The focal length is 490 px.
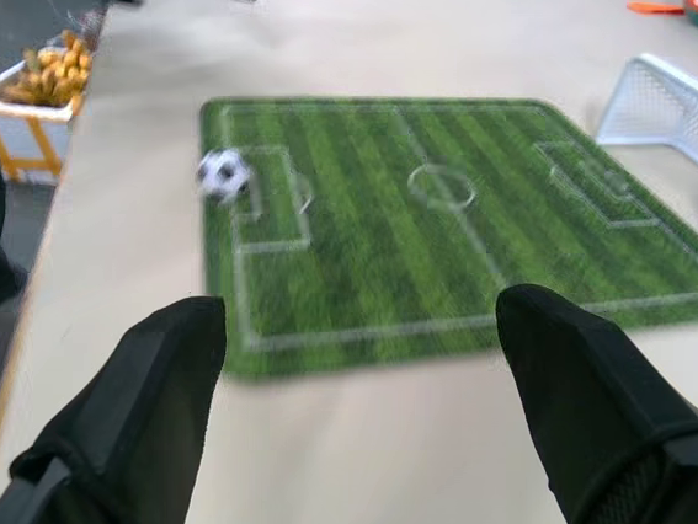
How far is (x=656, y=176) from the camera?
287 mm

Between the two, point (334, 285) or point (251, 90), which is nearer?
point (334, 285)

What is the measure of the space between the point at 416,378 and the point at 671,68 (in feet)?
0.736

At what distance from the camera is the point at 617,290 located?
209 millimetres

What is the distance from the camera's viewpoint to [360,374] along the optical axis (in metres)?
0.166

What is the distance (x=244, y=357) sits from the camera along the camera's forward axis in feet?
0.542

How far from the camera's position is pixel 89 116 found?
10.35 inches

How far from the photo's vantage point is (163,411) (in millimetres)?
65

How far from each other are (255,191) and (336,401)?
0.369ft

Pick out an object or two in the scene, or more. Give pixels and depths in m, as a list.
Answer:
- goal (681, 115): 0.308 m
- ball (222, 171): 0.210 m

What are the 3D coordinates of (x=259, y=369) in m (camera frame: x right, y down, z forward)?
(-0.030, 0.036, 0.162)

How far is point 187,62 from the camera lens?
325mm

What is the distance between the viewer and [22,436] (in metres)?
0.138

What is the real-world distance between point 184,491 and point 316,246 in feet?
0.459

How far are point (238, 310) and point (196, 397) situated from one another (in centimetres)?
10.0

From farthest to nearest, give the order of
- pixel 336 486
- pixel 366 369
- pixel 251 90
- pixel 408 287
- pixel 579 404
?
pixel 251 90
pixel 408 287
pixel 366 369
pixel 336 486
pixel 579 404

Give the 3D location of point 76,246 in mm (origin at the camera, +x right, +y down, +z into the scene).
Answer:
(-109, -6, 194)

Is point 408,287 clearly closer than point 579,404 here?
No
